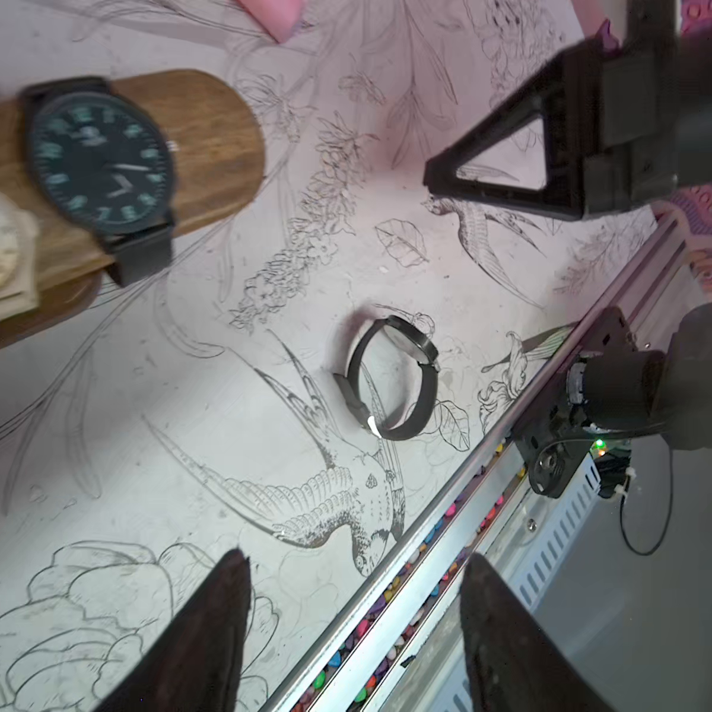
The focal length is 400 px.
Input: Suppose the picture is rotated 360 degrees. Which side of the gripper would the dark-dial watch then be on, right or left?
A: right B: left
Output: B
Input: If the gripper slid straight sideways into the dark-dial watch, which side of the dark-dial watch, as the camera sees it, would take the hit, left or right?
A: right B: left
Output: A
